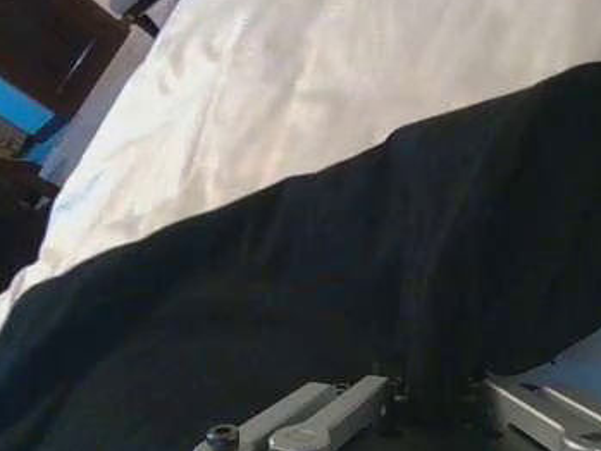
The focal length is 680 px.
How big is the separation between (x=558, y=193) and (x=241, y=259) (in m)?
0.206

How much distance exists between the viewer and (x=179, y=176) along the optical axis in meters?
0.537

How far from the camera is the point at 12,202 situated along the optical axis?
3437 mm

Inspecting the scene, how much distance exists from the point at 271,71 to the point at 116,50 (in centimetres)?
495.7

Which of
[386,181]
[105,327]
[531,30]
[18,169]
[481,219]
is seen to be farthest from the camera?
[18,169]

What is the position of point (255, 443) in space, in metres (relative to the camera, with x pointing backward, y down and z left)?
(-0.134, 0.042, 0.008)

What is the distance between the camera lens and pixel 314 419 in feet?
0.469

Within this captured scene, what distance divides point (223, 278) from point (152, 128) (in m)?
0.354

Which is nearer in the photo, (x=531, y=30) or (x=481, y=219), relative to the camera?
(x=481, y=219)

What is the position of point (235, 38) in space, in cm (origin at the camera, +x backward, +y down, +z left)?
(-59.5, -16.2, 5.5)

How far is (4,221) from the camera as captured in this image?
3406 mm

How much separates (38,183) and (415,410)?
359.3 centimetres

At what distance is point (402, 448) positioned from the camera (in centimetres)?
13.7

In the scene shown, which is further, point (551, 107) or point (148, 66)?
point (148, 66)

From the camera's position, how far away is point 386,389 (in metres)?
0.165

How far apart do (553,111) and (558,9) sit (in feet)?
0.544

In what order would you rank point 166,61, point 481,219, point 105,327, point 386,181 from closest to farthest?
1. point 481,219
2. point 386,181
3. point 105,327
4. point 166,61

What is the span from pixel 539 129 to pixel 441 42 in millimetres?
215

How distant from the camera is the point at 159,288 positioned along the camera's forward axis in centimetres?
39.5

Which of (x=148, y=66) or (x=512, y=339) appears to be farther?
(x=148, y=66)

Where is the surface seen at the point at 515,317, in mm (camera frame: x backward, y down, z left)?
(-185, 26, -61)

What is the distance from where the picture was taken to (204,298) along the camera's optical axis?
1.200 feet

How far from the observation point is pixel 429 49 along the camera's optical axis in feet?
1.242
